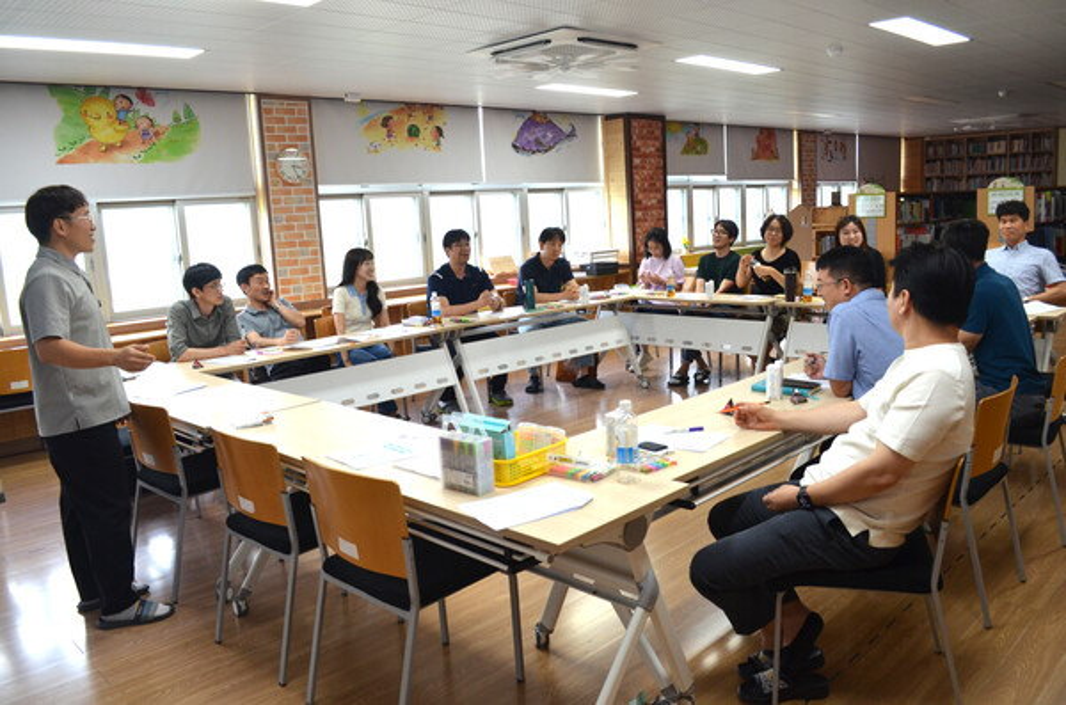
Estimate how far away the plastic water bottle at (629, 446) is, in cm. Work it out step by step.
Opposite edges: (626, 399), (628, 482)
Physical span: about 23.2 cm
Span in the image = sqrt((628 - 626)^2 + (482 - 399)^2) = 83 px
Focal length: about 800 px
Distance = focal length * physical span / span in the image = 800 * 23.2 / 83 = 223.6 cm
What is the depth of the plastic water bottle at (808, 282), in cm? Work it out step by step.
Opposite edges: (810, 262), (808, 302)
Physical span: about 28.4 cm
Span in the image = sqrt((810 - 808)^2 + (302 - 262)^2) = 40 px
Distance = focal length * physical span / span in the image = 800 * 28.4 / 40 = 568.0 cm
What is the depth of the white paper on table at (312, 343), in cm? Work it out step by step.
Opposite edges: (290, 348), (338, 340)
Physical span: about 30.8 cm
Span in the image = sqrt((338 - 290)^2 + (348 - 340)^2) = 49 px
Distance = focal length * physical span / span in the image = 800 * 30.8 / 49 = 502.9 cm
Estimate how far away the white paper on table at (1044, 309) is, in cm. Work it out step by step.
Opposite edges: (1024, 308), (1065, 308)
Physical span: about 23.2 cm
Span in the image = 1065 - 1024 = 41 px
Distance = focal length * physical span / span in the image = 800 * 23.2 / 41 = 452.7 cm
